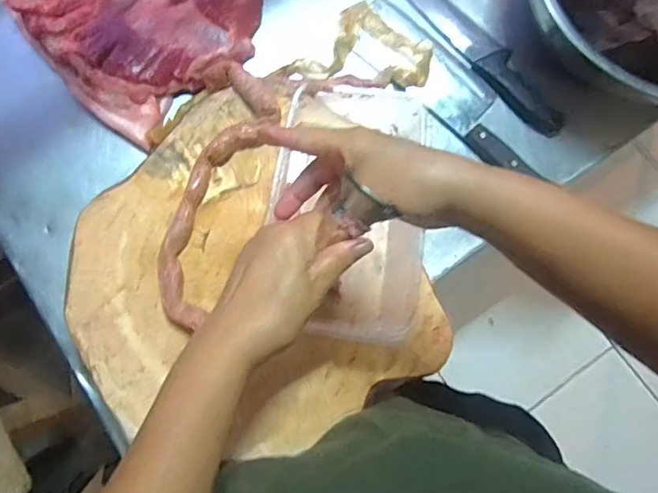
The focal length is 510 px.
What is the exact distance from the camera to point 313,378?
1.838ft

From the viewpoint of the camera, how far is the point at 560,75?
713mm

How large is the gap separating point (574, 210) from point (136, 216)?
1.398 feet

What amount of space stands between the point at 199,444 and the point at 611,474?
1.297 m

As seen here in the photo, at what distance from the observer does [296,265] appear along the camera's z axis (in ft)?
1.112

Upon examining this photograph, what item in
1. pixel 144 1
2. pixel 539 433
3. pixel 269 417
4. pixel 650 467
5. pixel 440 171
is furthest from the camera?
pixel 650 467

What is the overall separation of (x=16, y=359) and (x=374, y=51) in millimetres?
1067

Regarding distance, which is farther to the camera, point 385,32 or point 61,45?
point 385,32

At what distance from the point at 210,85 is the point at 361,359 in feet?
1.242

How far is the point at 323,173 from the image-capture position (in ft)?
1.310

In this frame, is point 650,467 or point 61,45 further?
point 650,467

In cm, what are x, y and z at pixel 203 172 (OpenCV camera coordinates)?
(-14.4, -8.5, 55.8)

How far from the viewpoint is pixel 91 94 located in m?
0.623

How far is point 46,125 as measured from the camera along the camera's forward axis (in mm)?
641

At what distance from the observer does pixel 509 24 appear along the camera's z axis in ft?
2.393

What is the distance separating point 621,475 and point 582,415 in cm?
13.9

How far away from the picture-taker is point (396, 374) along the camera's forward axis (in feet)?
1.874

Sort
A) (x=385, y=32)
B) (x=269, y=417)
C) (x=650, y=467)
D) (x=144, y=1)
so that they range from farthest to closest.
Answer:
(x=650, y=467), (x=385, y=32), (x=144, y=1), (x=269, y=417)

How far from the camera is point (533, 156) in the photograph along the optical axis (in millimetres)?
715

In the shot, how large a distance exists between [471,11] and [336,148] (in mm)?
502

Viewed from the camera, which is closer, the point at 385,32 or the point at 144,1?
the point at 144,1

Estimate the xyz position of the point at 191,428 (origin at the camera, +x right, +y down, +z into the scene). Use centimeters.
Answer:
(-8.4, 10.9, 30.5)

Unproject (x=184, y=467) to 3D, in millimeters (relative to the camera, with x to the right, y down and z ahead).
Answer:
(-86, 129, 299)
